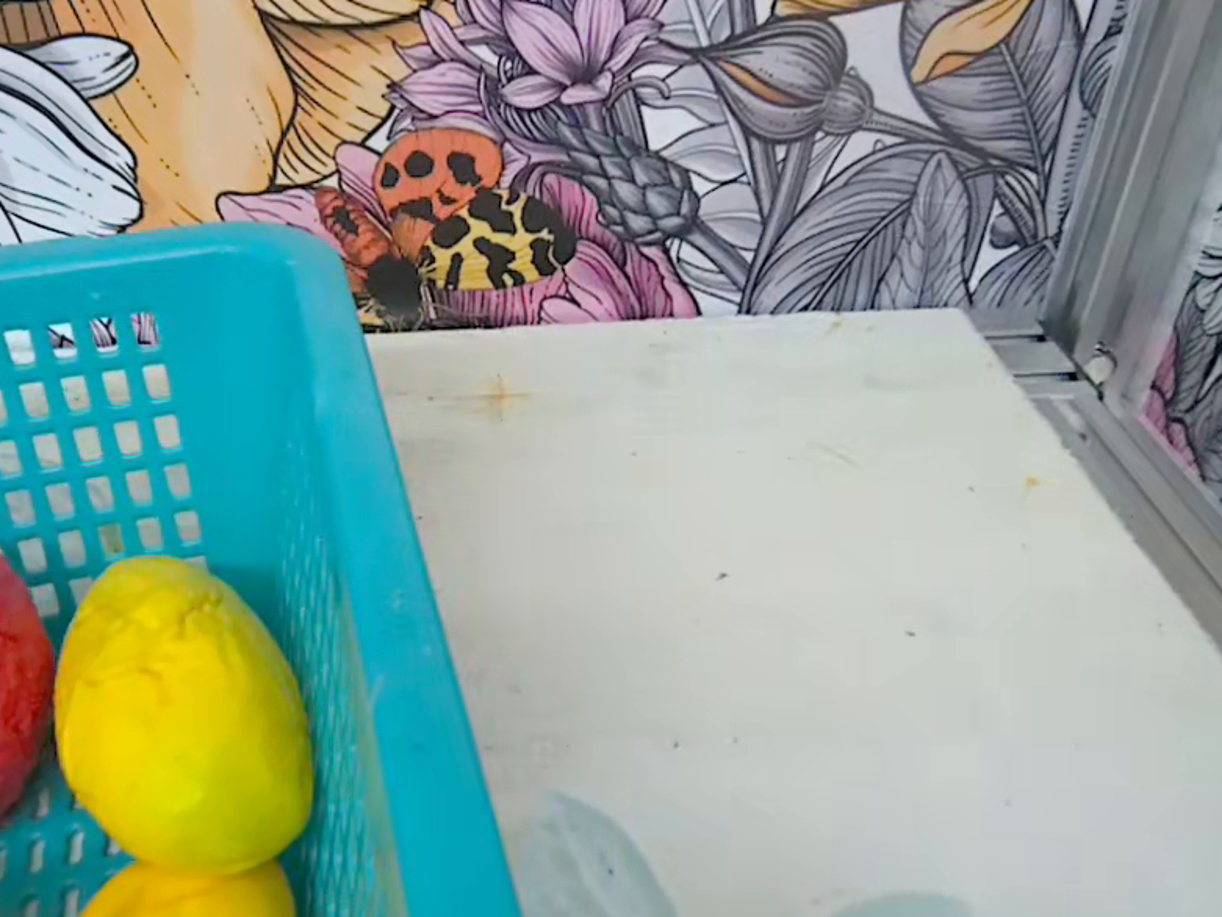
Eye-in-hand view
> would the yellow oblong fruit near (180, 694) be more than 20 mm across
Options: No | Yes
Yes
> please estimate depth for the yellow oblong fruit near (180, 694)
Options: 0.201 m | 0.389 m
0.201 m
